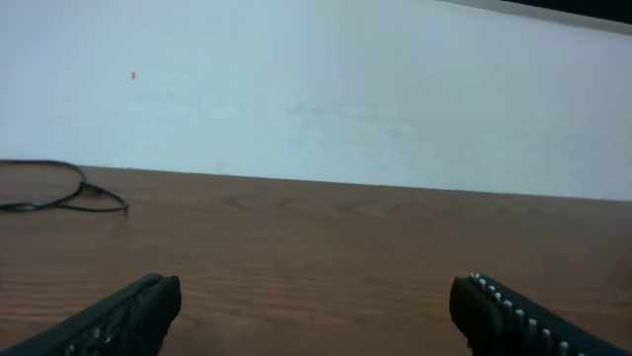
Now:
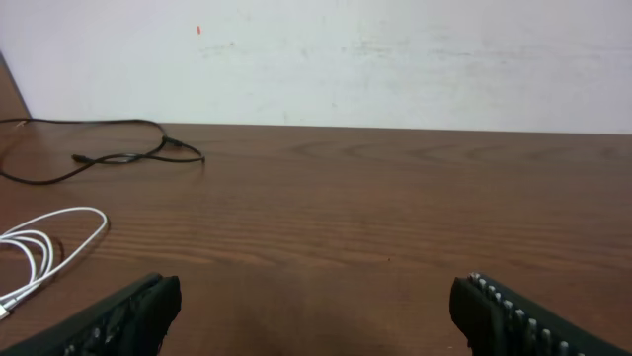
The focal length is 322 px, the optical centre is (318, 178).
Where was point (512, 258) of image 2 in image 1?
[423, 310]
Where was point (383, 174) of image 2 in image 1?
[312, 227]
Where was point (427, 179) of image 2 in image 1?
[352, 233]
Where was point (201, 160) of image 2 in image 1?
[124, 210]
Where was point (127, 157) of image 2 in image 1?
[35, 206]
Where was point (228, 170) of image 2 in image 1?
[153, 221]
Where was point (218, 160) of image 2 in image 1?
[143, 209]
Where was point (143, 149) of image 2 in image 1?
[56, 195]
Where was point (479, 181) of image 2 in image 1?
[398, 235]
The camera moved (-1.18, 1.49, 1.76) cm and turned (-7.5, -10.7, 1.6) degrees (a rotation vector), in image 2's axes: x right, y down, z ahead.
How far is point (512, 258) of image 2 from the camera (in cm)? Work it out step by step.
Match in image 1: (423, 310)
Lens distortion: small
With the camera's turn undone = (423, 310) rotated by (7.5, 10.7, -1.6) degrees = (491, 268)
Disparity in x = 491 - 512 = -21 px
Pixels from centre = 491 - 318 = 173 px
Depth = (focal length × move right - pixels from centre × move ahead) / disparity = (322 × (-1.18) - 173 × 1.76) / (-21) = (-379.96 - 304.48) / (-21) = -684.44 / (-21) = 32.6 cm
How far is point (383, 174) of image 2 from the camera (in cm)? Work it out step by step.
Match in image 1: (312, 227)
Lens distortion: small
With the camera's turn undone = (312, 227) rotated by (7.5, 10.7, -1.6) degrees = (373, 184)
Disparity in x = 373 - 383 = -10 px
Pixels from centre = 373 - 318 = 55 px
Depth = (focal length × move right - pixels from centre × move ahead) / disparity = (322 × (-1.18) - 55 × 1.76) / (-10) = (-379.96 - 96.8) / (-10) = -476.76 / (-10) = 47.7 cm
